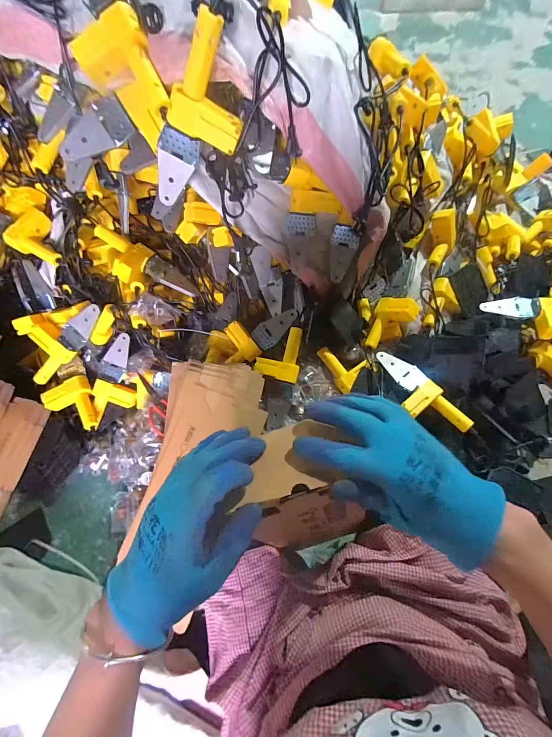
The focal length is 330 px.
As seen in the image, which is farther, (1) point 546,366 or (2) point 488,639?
(1) point 546,366

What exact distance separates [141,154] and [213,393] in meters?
0.567

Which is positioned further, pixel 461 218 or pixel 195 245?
pixel 461 218

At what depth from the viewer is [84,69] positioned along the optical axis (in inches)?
21.31

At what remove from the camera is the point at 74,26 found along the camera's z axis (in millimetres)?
571

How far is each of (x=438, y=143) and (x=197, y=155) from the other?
70.7cm

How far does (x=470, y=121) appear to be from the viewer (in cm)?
93.8

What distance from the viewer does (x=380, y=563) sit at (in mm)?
427

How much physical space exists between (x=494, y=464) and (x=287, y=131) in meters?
0.855

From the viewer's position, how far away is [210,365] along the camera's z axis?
0.826m

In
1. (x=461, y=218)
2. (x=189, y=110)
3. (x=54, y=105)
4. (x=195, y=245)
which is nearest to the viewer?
(x=189, y=110)

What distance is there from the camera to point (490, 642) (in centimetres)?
40.0

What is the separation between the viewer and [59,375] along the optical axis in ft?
2.993

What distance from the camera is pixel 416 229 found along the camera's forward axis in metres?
0.873

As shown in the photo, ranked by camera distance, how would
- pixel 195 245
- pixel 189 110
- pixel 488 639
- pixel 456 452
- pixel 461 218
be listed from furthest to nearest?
pixel 461 218, pixel 195 245, pixel 456 452, pixel 189 110, pixel 488 639

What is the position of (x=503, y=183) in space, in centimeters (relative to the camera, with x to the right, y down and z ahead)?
(76.7, -62.5, 110.5)

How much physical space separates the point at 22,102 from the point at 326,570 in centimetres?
113.7

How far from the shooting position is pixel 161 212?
809 mm

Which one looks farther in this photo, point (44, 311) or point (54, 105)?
point (44, 311)

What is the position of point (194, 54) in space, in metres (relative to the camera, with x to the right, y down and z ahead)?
(-0.115, -0.442, 0.461)

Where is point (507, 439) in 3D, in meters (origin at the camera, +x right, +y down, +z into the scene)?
(0.562, 0.171, 0.794)

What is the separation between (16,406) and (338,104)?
1012 mm

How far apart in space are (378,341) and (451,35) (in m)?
2.150
